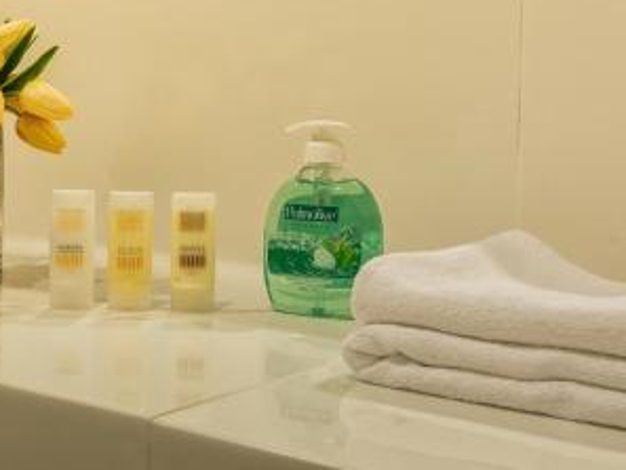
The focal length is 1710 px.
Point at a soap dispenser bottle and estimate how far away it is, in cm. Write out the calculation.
Pixel: (319, 230)
Edge pixels: (310, 315), (331, 121)
Span in pixels = √((331 - 310)² + (315 - 121)²) = 195 px
Physical span ≈ 17.6 cm
Depth = focal length · physical span / span in pixels = 1710 · 17.6 / 195 = 154.3 cm
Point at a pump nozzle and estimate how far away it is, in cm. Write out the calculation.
Pixel: (321, 142)
Edge pixels: (298, 123), (342, 161)
Span in pixels = √((342 - 298)² + (161 - 123)²) = 58 px
Physical span ≈ 5.3 cm
Depth = focal length · physical span / span in pixels = 1710 · 5.3 / 58 = 156.3 cm
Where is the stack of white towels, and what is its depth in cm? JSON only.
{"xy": [559, 334], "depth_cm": 124.3}
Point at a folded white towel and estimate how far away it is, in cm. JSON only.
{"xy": [568, 393], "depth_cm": 124.0}
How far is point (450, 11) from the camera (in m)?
1.655
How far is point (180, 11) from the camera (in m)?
1.852
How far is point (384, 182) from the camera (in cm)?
169.1
